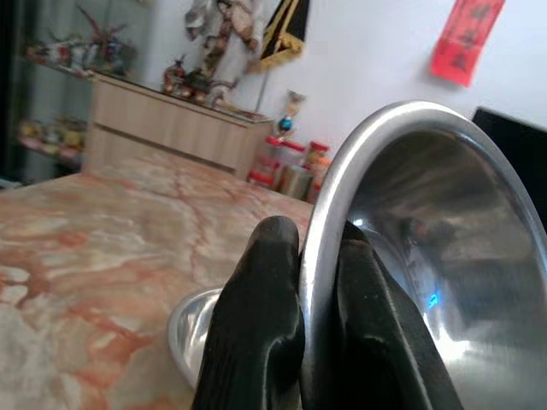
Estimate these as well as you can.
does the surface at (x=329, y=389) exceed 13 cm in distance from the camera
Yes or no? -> No
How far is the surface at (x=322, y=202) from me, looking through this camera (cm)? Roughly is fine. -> 7 cm
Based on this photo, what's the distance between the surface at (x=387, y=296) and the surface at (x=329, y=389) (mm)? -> 20 mm
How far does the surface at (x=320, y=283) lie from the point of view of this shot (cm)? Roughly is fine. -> 7 cm
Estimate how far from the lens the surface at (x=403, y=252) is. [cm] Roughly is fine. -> 15 cm
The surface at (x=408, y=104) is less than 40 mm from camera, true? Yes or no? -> No
